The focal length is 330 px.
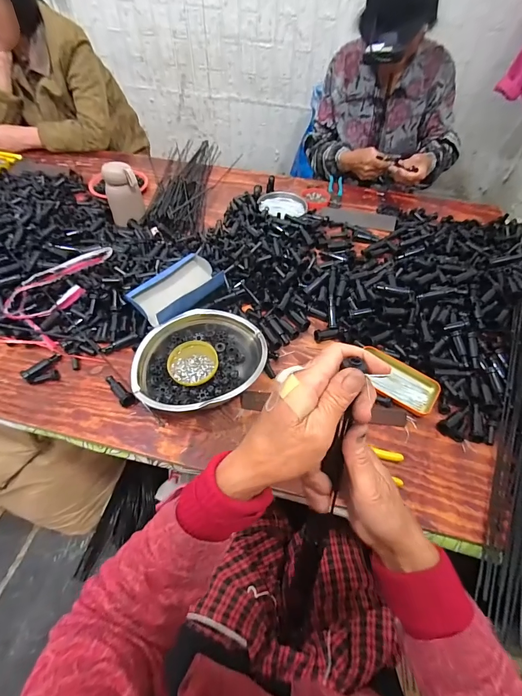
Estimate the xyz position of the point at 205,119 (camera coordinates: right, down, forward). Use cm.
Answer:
(-31.1, -129.1, 185.0)

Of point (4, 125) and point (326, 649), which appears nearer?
point (326, 649)

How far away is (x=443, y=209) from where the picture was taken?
96.7cm

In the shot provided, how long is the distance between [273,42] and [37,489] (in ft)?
6.659

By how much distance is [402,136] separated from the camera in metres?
1.115

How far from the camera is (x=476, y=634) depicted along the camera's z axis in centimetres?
28.0

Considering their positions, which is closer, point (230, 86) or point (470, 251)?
point (470, 251)

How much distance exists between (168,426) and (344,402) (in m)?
0.362

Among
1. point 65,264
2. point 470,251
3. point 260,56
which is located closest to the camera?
point 65,264

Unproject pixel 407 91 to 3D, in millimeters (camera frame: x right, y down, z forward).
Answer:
(463, -808, 1035)

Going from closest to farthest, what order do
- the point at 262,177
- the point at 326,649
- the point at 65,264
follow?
1. the point at 326,649
2. the point at 65,264
3. the point at 262,177

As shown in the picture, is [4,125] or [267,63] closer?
[4,125]

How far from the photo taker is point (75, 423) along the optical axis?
20.51 inches

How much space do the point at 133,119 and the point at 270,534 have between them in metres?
1.632

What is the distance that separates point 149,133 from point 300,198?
159.7 cm

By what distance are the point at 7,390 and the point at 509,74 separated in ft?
5.951

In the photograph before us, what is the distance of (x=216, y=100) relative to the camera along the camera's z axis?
176.0cm

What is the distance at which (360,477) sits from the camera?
27.8 centimetres

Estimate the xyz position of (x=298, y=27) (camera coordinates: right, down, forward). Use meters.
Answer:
(0.166, -1.425, 1.459)

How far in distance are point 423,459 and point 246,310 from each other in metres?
0.408

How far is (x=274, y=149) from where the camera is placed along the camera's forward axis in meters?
1.869

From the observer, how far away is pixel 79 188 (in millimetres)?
976

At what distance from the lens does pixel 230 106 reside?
1.765m
